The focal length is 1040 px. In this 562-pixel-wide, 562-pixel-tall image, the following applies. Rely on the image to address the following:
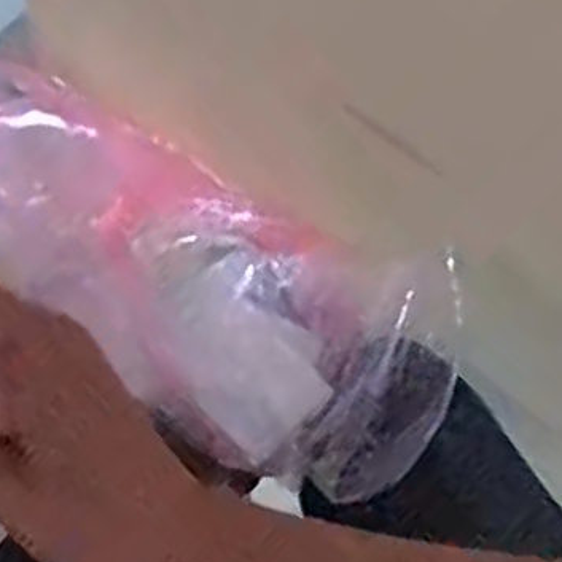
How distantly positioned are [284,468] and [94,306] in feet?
0.533

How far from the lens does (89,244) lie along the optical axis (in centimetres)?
60.0

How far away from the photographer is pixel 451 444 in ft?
1.997

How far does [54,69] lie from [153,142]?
99 mm

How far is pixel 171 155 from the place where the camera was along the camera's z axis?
2.334ft

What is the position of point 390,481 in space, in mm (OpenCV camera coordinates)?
(62, 116, 604)

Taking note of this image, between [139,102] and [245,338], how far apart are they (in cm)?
19.1

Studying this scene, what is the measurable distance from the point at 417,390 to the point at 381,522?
0.265 feet

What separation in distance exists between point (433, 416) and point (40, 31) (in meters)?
0.380

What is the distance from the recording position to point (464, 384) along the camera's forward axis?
62.9cm

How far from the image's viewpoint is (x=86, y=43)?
2.349ft

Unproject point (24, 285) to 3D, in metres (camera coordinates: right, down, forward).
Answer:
(-0.153, 0.002, 0.607)

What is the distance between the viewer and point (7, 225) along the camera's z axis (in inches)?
23.66

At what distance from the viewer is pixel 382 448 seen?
0.603 meters

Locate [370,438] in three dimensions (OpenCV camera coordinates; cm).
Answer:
(5.0, 9.1, 60.4)

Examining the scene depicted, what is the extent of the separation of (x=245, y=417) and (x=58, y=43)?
29.2cm

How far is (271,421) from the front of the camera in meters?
0.665

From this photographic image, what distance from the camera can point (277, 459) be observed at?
26.18 inches
